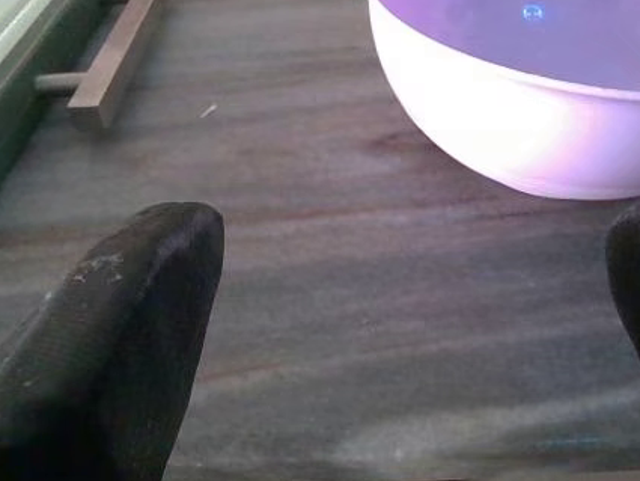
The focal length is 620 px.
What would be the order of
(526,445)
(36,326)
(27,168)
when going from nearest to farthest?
(36,326)
(526,445)
(27,168)

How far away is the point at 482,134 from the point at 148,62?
0.560ft

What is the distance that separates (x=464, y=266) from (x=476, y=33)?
0.10 metres

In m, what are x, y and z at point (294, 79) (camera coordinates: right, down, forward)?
(-0.011, -0.068, 0.258)

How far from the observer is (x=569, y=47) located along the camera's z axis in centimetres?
22.6

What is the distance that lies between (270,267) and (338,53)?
132 millimetres

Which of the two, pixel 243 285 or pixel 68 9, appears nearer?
pixel 243 285

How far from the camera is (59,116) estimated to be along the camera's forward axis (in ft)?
0.79

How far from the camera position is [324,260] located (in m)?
0.18

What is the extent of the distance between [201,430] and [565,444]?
0.08m

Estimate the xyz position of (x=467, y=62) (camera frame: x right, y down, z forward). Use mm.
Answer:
(35, -43, 142)

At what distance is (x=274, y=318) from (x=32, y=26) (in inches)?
6.83

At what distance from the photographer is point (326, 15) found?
0.30m

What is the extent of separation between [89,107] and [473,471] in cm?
17.0

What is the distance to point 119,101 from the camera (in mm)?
238

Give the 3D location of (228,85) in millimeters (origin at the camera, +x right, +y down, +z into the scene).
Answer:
(-38, -65, 255)

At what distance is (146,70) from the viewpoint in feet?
0.87

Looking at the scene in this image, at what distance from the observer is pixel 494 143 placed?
0.520ft

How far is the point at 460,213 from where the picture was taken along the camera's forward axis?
19.4cm

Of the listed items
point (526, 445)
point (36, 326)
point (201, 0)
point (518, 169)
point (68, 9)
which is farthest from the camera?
point (201, 0)

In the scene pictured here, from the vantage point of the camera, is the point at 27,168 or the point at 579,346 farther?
the point at 27,168

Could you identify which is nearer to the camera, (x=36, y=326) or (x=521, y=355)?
(x=36, y=326)

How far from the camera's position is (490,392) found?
0.15 metres
